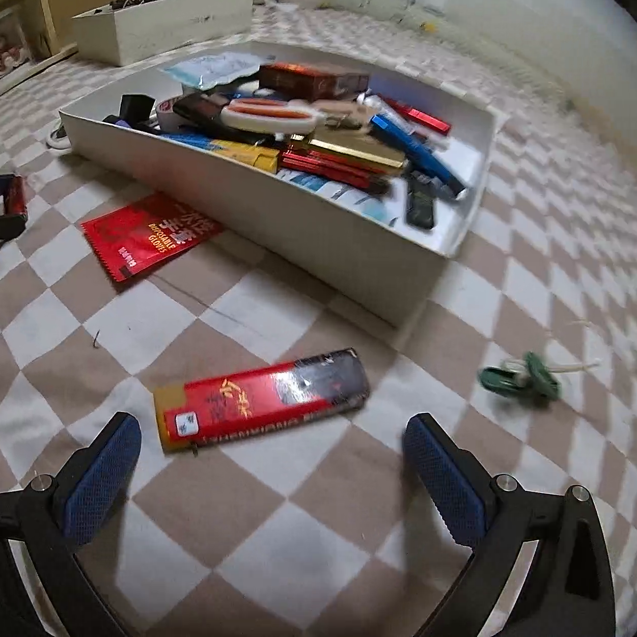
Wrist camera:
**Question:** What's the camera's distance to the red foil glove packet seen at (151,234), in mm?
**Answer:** Estimated at 152 millimetres.

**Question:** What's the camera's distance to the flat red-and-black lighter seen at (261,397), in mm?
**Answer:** Estimated at 108 millimetres.

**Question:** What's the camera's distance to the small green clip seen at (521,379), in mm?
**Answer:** Estimated at 113 millimetres.

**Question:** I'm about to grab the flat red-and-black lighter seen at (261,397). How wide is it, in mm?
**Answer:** It's about 23 millimetres across.

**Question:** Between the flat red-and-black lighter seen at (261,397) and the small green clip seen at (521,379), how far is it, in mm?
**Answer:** My estimate is 120 millimetres.

